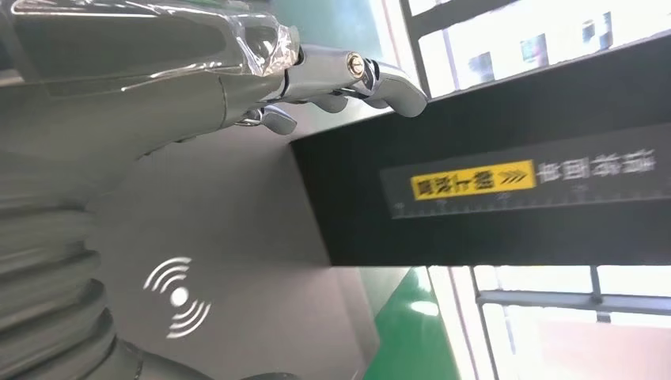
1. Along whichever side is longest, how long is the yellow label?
~0.079 m.
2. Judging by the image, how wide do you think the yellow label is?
~0.019 m.
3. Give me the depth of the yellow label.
~0.219 m.
